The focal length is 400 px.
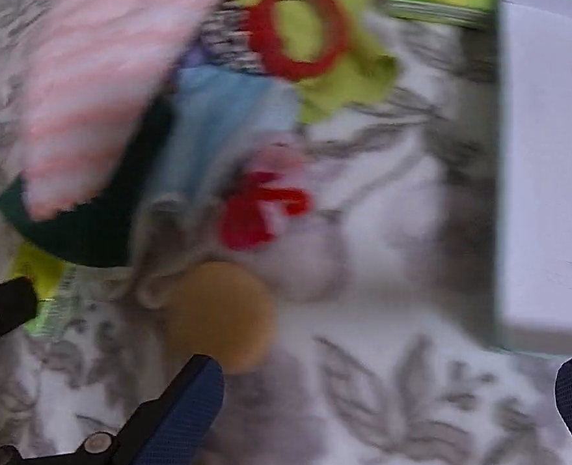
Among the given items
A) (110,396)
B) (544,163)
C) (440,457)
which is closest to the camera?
(440,457)

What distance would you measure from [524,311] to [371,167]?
102 mm

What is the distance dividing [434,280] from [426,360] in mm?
37

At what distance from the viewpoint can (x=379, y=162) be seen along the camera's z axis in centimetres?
19.6

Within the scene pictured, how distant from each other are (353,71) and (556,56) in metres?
0.129

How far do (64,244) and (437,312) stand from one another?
0.587 ft

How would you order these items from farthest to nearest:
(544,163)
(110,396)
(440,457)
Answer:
(110,396) > (544,163) > (440,457)

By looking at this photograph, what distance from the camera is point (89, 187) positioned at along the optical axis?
6.31 inches

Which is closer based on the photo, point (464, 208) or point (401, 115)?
point (464, 208)

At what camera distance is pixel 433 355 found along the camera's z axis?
0.160m

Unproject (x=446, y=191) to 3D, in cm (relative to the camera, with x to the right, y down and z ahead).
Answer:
(7.7, -2.0, 18.2)

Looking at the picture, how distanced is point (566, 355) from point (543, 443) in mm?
43

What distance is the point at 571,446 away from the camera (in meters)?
0.128

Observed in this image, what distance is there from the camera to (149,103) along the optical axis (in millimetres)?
173

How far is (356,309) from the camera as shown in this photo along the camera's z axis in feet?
0.576

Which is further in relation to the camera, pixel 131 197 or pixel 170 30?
pixel 131 197

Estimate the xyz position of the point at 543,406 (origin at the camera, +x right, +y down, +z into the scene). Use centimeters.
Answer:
(11.0, 7.9, 13.8)

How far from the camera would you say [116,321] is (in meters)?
0.205

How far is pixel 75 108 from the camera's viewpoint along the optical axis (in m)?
0.155

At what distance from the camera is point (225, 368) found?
0.174 meters

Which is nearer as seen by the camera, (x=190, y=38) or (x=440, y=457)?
(x=440, y=457)

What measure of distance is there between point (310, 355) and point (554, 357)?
11.1 cm

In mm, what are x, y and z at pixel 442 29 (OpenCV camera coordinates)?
(92, -130, 215)
